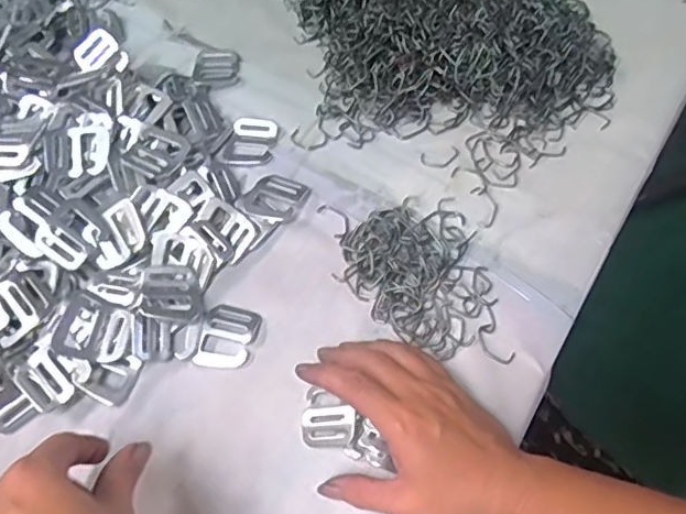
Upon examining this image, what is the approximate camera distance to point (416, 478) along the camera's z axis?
350 millimetres

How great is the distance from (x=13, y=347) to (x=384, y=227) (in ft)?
0.89

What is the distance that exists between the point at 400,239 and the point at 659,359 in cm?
111.8

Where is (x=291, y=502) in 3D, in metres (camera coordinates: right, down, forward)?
(-0.032, 0.154, 0.389)

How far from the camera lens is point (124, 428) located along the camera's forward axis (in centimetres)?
41.3

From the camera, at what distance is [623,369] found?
1394mm

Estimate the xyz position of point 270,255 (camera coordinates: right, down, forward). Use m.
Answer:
(-0.055, -0.001, 0.468)

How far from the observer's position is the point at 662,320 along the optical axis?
4.329 ft

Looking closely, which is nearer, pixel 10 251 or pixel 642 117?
pixel 10 251

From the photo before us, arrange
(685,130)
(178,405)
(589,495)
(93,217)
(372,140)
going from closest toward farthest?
(589,495), (178,405), (93,217), (372,140), (685,130)

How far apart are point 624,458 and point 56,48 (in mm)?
1414

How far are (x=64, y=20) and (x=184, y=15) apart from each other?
0.353 ft

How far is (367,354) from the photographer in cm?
39.3

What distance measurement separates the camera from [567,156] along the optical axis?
497 mm

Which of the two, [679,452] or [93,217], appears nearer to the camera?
[93,217]

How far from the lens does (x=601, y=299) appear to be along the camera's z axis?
1.40 metres

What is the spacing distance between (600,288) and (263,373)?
3.839 ft

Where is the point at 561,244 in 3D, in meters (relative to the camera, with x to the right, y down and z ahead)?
(0.166, -0.009, 0.461)

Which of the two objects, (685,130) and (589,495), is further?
(685,130)

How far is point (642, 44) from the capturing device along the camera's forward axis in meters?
0.54

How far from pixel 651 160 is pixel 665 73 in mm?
99

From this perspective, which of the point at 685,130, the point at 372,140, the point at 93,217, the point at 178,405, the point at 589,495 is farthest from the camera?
the point at 685,130

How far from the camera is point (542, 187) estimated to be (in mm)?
485
